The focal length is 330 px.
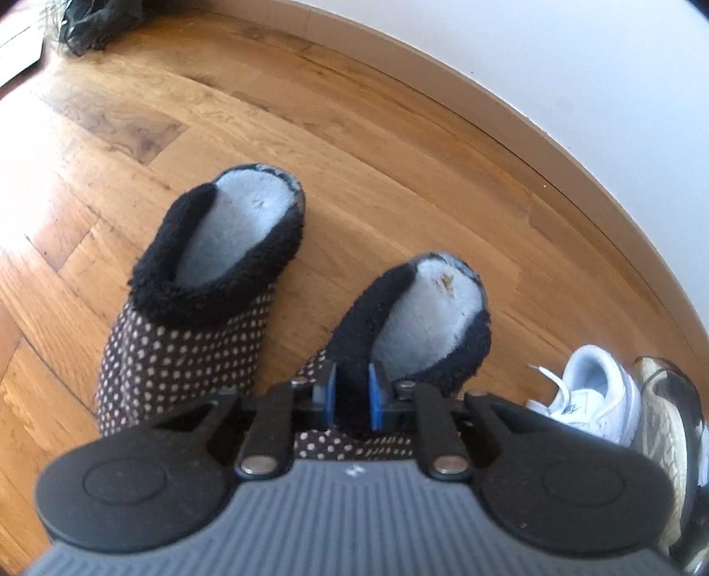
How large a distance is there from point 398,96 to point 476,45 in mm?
122

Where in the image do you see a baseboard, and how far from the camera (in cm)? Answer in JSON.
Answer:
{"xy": [487, 115], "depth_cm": 35.2}

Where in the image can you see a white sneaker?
[589,398]

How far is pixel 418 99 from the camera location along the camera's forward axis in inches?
14.21

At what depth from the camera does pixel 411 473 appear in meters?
0.058

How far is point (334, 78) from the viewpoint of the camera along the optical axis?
0.337 meters

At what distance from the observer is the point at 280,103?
0.301m

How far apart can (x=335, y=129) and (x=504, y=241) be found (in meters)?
0.207

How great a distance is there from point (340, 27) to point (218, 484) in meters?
0.472

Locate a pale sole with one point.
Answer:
[665, 425]

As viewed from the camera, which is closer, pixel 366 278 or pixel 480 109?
pixel 366 278

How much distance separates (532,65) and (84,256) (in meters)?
0.491

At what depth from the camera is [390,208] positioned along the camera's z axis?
0.935 feet

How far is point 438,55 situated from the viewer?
322 mm

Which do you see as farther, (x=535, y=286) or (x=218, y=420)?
(x=535, y=286)

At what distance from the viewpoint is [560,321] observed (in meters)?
0.297

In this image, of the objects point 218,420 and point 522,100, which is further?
point 522,100

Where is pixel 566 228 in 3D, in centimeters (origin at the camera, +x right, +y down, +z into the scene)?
(27.1, -7.7, 35.3)

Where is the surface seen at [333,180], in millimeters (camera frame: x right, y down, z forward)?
(-20, -96, 280)

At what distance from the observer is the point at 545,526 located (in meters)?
0.038
